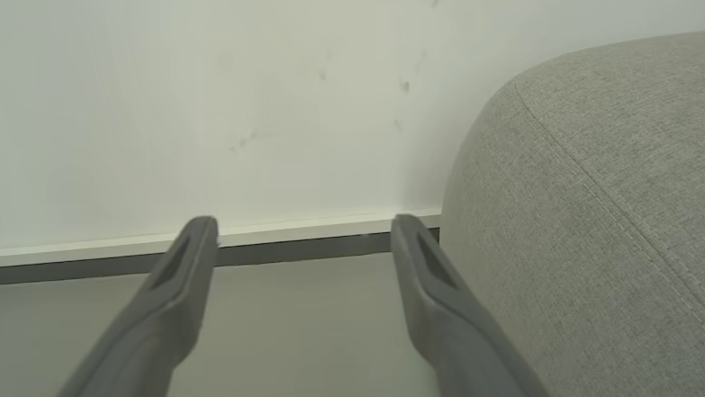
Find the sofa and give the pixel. x=688, y=220
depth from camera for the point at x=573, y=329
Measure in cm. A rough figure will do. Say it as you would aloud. twenty-two centimetres
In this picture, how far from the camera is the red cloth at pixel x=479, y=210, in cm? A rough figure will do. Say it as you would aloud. not in view
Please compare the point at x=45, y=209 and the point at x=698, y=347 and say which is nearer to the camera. the point at x=698, y=347
